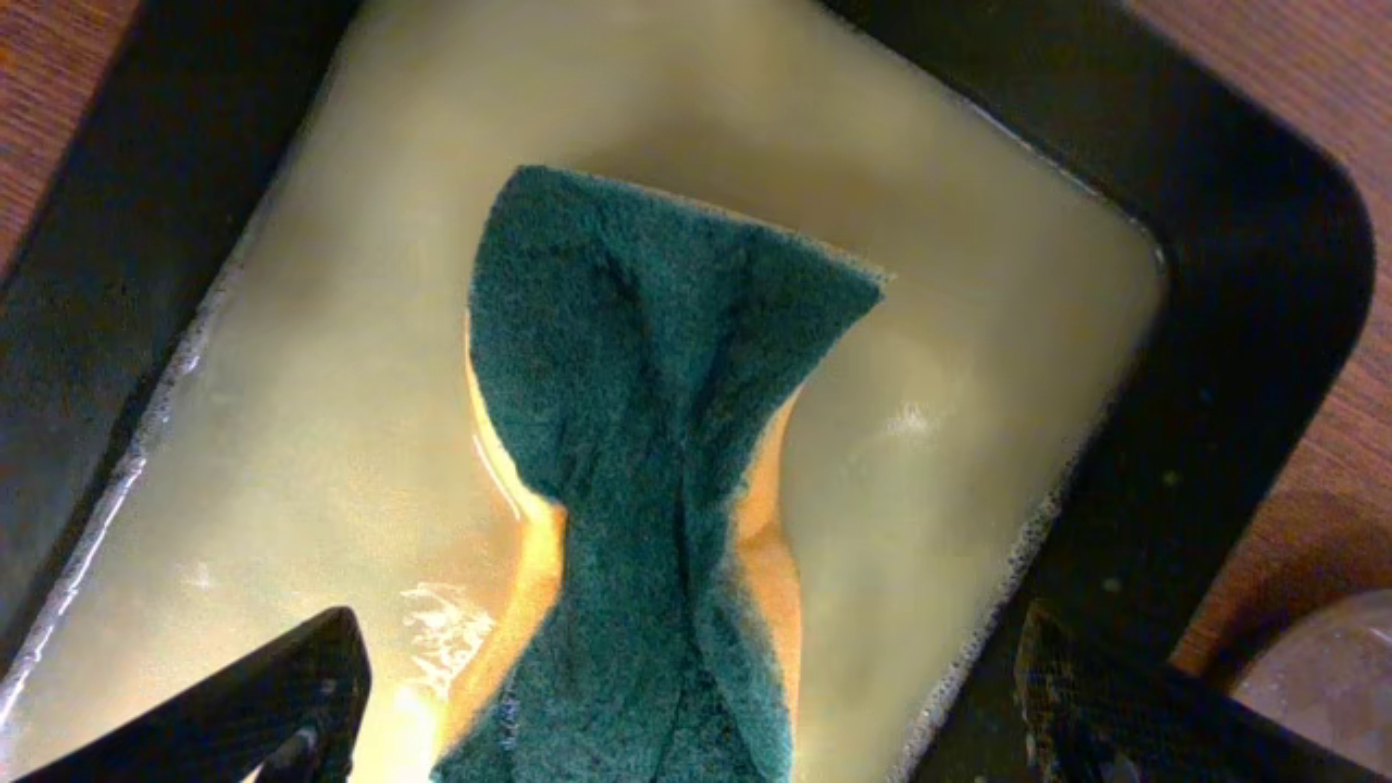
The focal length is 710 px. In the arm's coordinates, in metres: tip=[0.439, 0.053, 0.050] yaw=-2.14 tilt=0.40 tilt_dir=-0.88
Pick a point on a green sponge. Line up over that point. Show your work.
Green sponge: at (660, 312)
Where the gripper would land: (673, 579)
Error right in the picture ≈ -0.003 m
Error up in the picture ≈ 0.046 m
Picture right, in the arm's axes = (cos(yaw), sin(yaw)) = (cos(-2.14), sin(-2.14)) = (-0.539, -0.842)
Picture up, in the arm's axes = (-sin(yaw), cos(yaw)) = (0.842, -0.539)
Move = error right × picture right + error up × picture up = -0.003 × (-0.539, -0.842) + 0.046 × (0.842, -0.539) = (0.040, -0.022) m
Target = tip + move = (0.439, 0.053) + (0.040, -0.022) = (0.479, 0.031) m
Distance to move = √(0.040² + (-0.022)²) = 0.046 m
Lined up before the move (within 0.02 m)? 0.046 ≥ 0.02, so no
